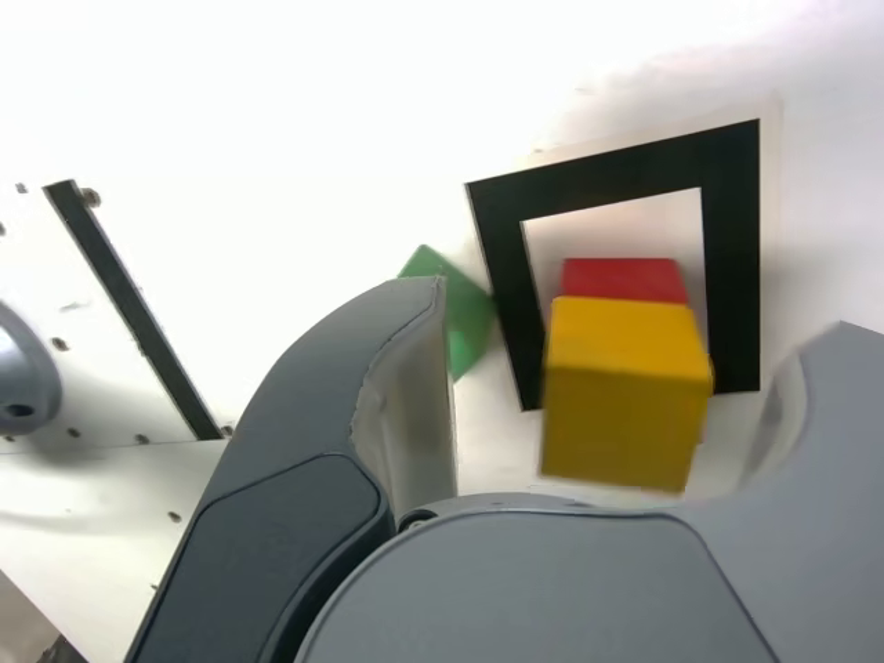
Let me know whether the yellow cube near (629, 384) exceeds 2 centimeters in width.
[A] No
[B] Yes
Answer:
[B] Yes
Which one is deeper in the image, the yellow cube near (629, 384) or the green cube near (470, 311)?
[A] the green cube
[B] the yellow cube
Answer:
[A] the green cube
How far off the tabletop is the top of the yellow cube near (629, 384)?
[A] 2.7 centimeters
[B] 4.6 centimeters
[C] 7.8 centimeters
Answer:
[C] 7.8 centimeters
